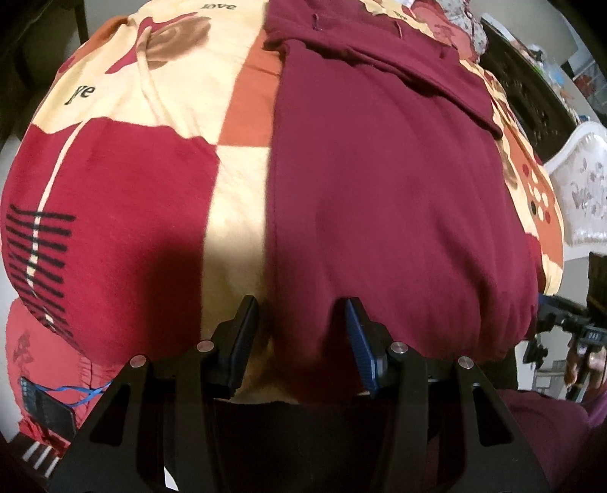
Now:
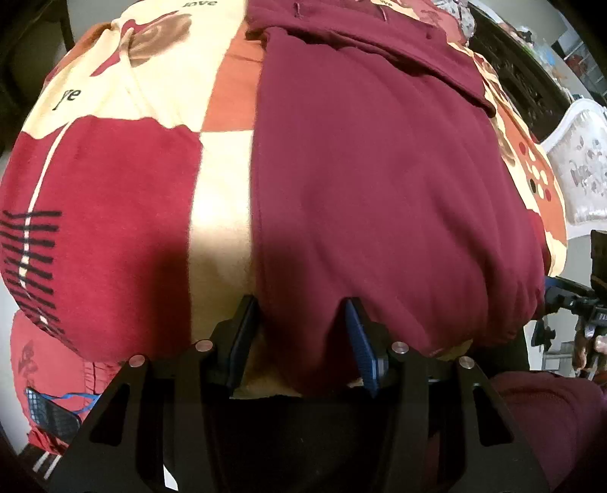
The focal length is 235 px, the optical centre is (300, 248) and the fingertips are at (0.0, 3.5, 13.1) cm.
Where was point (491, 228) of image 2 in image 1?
[488, 252]
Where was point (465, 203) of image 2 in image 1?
[465, 226]
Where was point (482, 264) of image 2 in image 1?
[477, 287]
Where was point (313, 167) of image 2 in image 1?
[327, 189]
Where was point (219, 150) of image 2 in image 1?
[235, 165]
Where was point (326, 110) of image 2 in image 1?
[341, 131]
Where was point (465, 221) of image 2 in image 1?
[464, 244]
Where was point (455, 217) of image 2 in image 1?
[455, 241]
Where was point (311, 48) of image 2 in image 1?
[328, 64]
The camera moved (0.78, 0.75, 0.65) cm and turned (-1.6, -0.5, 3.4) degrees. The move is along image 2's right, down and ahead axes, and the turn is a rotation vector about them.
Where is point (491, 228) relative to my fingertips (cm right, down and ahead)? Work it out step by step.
Match in image 1: (488, 252)
Lens distortion: too large to triangulate
Depth by eye ≈ 16.1 cm
Right of the camera ≈ 17.4 cm
Down from the camera ≈ -1.8 cm
From the fingertips = (right, down, depth) - fingertips = (17.4, -1.8, 16.1) - (0.0, 3.5, 13.1) = (17.4, -5.3, 3.0) cm
Between the fingers? no
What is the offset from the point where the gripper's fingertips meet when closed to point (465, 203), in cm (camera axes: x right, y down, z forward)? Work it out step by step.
Match in image 1: (465, 226)
Lens distortion: too large to triangulate
Depth by eye ≈ 15.9 cm
Right of the camera ≈ 13.8 cm
Down from the camera ≈ -3.8 cm
From the fingertips = (right, down, depth) - fingertips = (13.8, -3.8, 15.9) - (0.0, 3.5, 13.1) = (13.8, -7.3, 2.8) cm
Between the fingers? no
